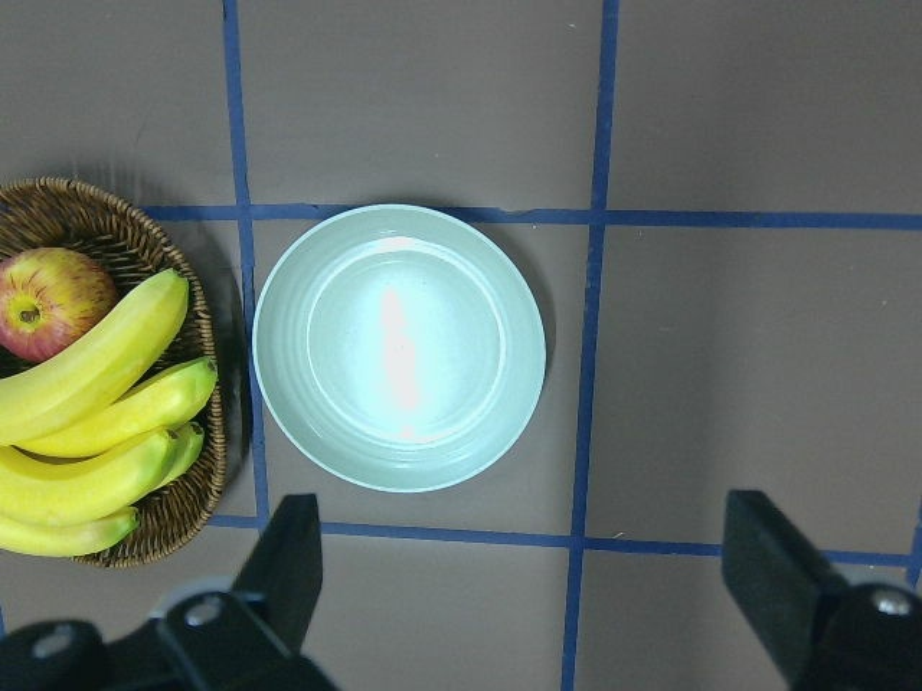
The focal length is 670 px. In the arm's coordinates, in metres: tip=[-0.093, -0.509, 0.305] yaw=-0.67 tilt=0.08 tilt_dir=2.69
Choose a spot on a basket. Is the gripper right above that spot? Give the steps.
Basket: pixel (46, 212)
Spot straight below the gripper: (533, 305)
Gap right in the image ≈ -0.325 m
Gap up in the image ≈ 0.065 m
Image right, in the arm's axes = (cos(yaw), sin(yaw)) = (cos(-0.67), sin(-0.67)) = (0.784, -0.621)
Image up, in the arm's axes = (-sin(yaw), cos(yaw)) = (0.621, 0.784)
Move = gap right × image right + gap up × image up = -0.325 × (0.784, -0.621) + 0.065 × (0.621, 0.784) = (-0.214, 0.253) m
Target = tip + move = (-0.093, -0.509) + (-0.214, 0.253) = (-0.307, -0.256) m
Distance to move = √((-0.214)² + 0.253²) = 0.331 m
Lined up (within 0.02 m)? 0.331 ≥ 0.02, so no
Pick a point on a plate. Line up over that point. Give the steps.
Plate: pixel (398, 334)
Spot straight below the gripper: (533, 305)
Gap right in the image ≈ -0.092 m
Gap up in the image ≈ -0.022 m
Image right, in the arm's axes = (cos(yaw), sin(yaw)) = (cos(-0.67), sin(-0.67)) = (0.784, -0.621)
Image up, in the arm's axes = (-sin(yaw), cos(yaw)) = (0.621, 0.784)
Move = gap right × image right + gap up × image up = -0.092 × (0.784, -0.621) + (-0.022) × (0.621, 0.784) = (-0.086, 0.040) m
Target = tip + move = (-0.093, -0.509) + (-0.086, 0.040) = (-0.179, -0.469) m
Distance to move = √((-0.086)² + 0.040²) = 0.095 m
Lined up before the move (within 0.02 m)? 0.095 ≥ 0.02, so no
